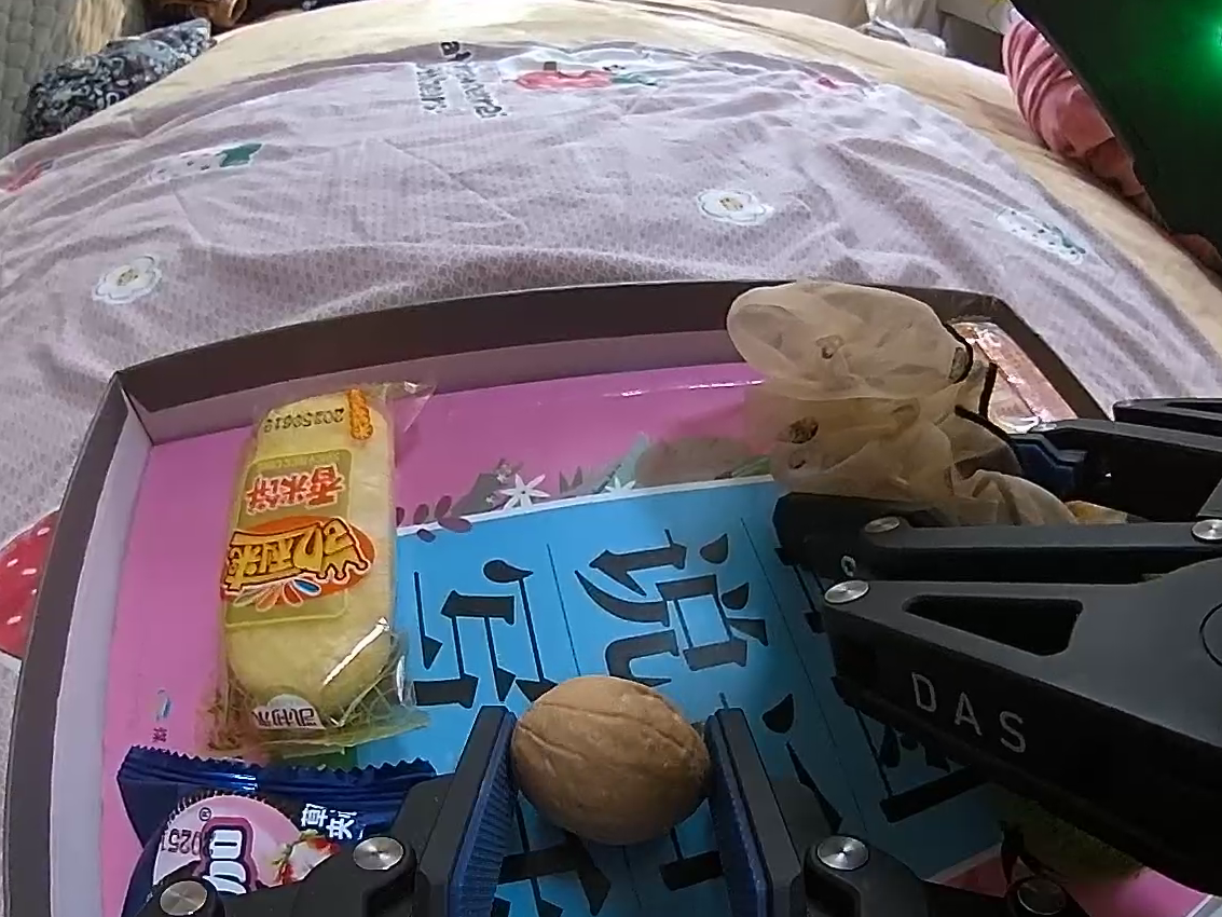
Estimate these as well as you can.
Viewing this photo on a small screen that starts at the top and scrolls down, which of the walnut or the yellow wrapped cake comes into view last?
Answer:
The walnut
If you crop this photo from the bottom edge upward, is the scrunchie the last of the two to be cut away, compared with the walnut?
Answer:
Yes
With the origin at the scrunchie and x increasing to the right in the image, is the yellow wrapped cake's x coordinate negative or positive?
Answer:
Negative
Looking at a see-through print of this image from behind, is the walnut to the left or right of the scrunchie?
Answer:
Right
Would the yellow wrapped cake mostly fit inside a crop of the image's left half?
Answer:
Yes
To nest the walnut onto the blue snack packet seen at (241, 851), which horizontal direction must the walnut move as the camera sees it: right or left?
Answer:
Left
